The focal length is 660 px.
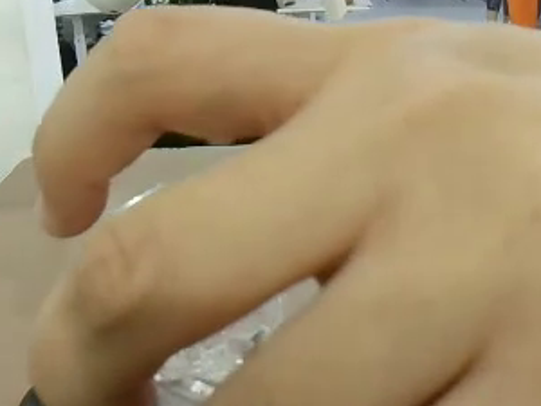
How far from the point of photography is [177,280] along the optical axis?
3.49 inches

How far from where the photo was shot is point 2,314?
1.846ft

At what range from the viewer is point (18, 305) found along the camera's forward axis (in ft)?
1.89

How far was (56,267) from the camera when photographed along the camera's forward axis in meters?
0.63

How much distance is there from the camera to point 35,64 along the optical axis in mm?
1718

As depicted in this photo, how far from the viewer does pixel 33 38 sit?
1.70m

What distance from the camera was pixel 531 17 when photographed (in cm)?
369.1
